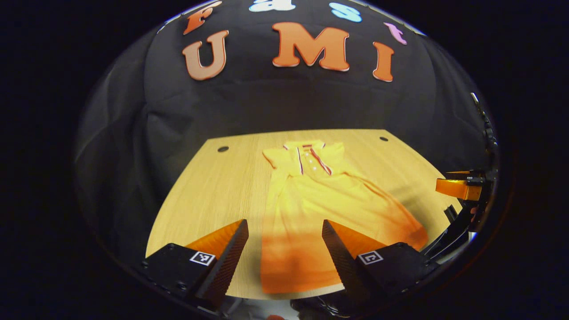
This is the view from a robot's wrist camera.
If you measured straight from the wooden table located at column 213, row 186 to the yellow polo shirt located at column 311, row 209 with a ruler, what would you get, in cm? Digits only.
30.8
Roughly how far is pixel column 377, row 114 from pixel column 357, row 228 in the actual scene, in cm? Digits only.
77.1
How far does the wooden table located at column 213, row 186 lie from the point of view of this shot, in cm? Digits only.
41.0
